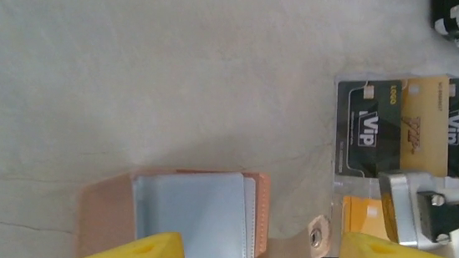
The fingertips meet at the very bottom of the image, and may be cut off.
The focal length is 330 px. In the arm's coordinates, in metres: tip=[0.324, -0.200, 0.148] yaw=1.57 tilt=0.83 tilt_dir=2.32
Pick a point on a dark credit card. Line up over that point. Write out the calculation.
Dark credit card: pixel (369, 106)
Where the gripper would land: (135, 203)
Error right in the picture ≈ 0.194 m
Error up in the picture ≈ 0.065 m
Picture right, in the arm's axes = (cos(yaw), sin(yaw)) = (cos(1.57), sin(1.57)) = (0.001, 1.000)
Picture up, in the arm's axes = (-sin(yaw), cos(yaw)) = (-1.000, 0.001)
Move = error right × picture right + error up × picture up = 0.194 × (0.001, 1.000) + 0.065 × (-1.000, 0.001) = (-0.065, 0.194) m
Goal = tip + move = (0.324, -0.200) + (-0.065, 0.194) = (0.259, -0.006) m
Length of the move = √((-0.065)² + 0.194²) = 0.205 m
Lined up to begin with (within 0.02 m)? 0.205 ≥ 0.02, so no
